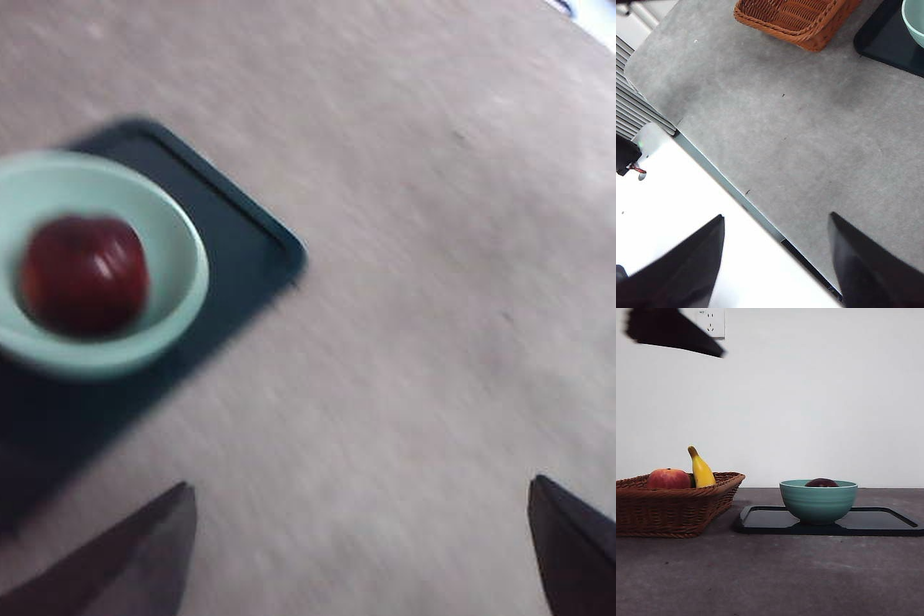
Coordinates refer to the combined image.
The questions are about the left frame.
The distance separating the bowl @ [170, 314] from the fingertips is 0.251 meters.
